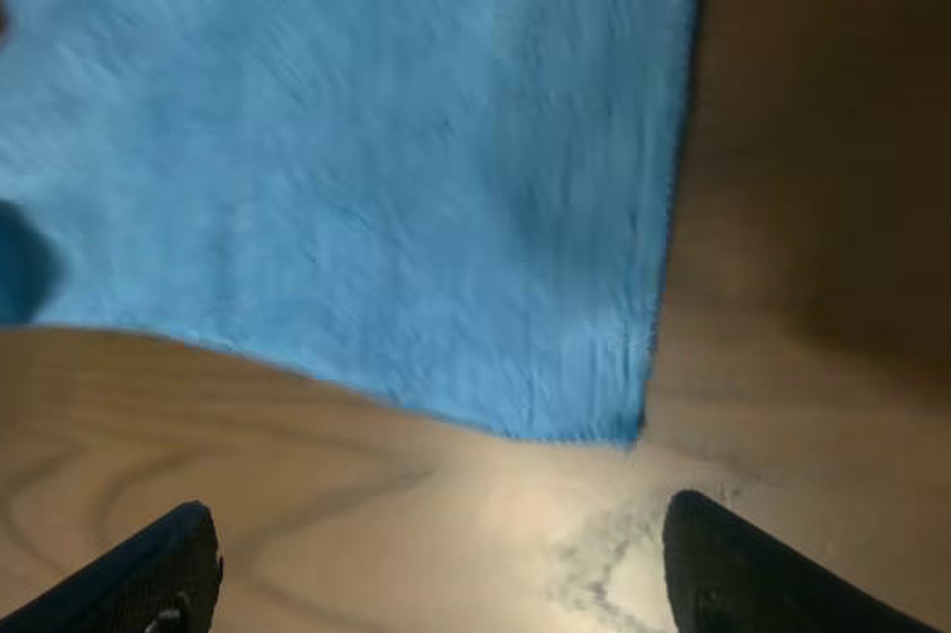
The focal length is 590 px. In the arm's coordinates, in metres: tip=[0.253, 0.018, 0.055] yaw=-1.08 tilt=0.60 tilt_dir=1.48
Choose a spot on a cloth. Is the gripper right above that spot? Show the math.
Cloth: pixel (329, 188)
Spot straight below the gripper: (560, 432)
Error right in the image ≈ -0.076 m
Error up in the image ≈ 0.066 m
Image right, in the arm's axes = (cos(yaw), sin(yaw)) = (cos(-1.08), sin(-1.08)) = (0.471, -0.882)
Image up, in the arm's axes = (-sin(yaw), cos(yaw)) = (0.882, 0.471)
Move = error right · image right + error up · image up = -0.076 · (0.471, -0.882) + 0.066 · (0.882, 0.471) = (0.022, 0.098) m
Target = tip + move = (0.253, 0.018) + (0.022, 0.098) = (0.275, 0.116) m
Distance to move = √(0.022² + 0.098²) = 0.100 m
Lined up (within 0.02 m)? 0.100 ≥ 0.02, so no
